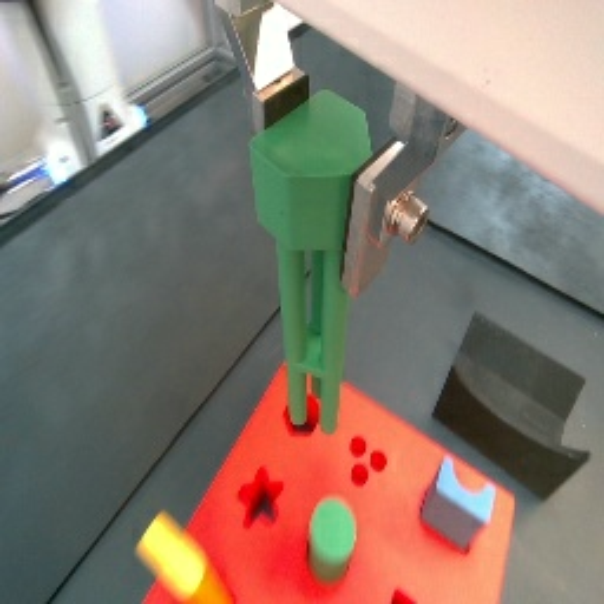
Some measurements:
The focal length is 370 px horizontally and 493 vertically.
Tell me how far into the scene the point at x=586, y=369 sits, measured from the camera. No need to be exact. 44 centimetres
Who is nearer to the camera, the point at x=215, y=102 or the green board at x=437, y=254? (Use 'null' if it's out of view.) null
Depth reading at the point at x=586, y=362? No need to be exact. 44 centimetres
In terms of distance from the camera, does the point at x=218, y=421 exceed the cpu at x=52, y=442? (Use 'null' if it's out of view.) null
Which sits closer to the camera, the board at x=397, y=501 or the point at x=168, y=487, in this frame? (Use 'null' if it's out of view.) the board at x=397, y=501
